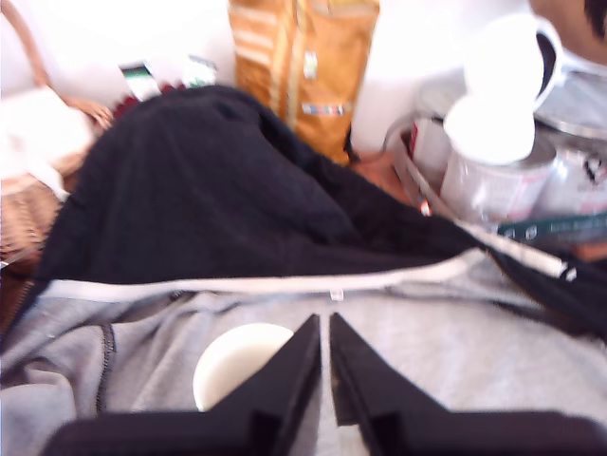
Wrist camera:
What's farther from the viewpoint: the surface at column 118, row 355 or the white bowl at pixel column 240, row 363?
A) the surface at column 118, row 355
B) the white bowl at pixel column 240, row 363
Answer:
A
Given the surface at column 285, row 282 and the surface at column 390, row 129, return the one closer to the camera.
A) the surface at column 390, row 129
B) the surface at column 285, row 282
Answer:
B
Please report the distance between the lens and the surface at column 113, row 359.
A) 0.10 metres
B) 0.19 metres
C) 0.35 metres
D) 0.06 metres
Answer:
C
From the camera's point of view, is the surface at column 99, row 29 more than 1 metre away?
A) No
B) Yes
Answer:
A
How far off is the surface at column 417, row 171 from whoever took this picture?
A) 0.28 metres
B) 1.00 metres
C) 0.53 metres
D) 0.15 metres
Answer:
C
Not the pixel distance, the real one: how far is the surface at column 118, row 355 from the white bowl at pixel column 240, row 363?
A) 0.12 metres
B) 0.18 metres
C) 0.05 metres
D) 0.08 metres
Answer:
A
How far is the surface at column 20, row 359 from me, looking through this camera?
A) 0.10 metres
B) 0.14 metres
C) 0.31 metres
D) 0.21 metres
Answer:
C
